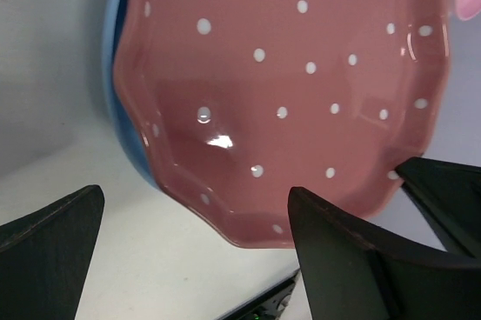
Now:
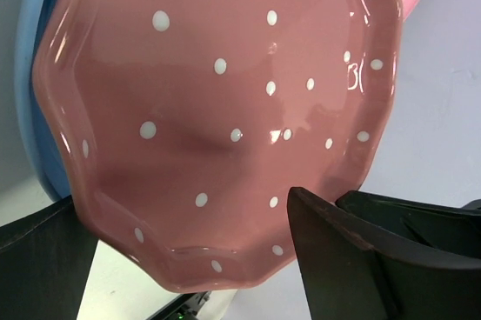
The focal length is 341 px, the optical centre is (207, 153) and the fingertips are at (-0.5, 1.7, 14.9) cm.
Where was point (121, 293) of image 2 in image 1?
[194, 281]
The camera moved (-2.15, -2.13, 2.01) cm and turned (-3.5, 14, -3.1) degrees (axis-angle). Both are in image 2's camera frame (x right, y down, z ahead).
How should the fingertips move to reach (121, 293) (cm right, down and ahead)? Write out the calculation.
Same point in image 1: (194, 281)
Lens distortion: small
Corrected for the turn = (194, 281) rotated by (3.5, -14, 3.1) degrees = (103, 259)
Disparity in y = 259 - 293 = -34 px
Pixels from centre = 259 - 153 = 106 px
Depth = (focal length * move down - pixels from centre * move ahead) / disparity = (341 * (-2.13) - 106 * 2.01) / (-34) = (-726.33 - 213.06) / (-34) = -939.39 / (-34) = 27.6 cm
Right of the camera: about -7.0 cm
Down from the camera: about 11.5 cm
Offset = (right, down, depth) - fingertips = (-7.0, 11.5, 27.6) - (-0.5, 1.7, 14.9) = (-6.5, 9.8, 12.7) cm
If I closed now, would that point be between the fingertips? no
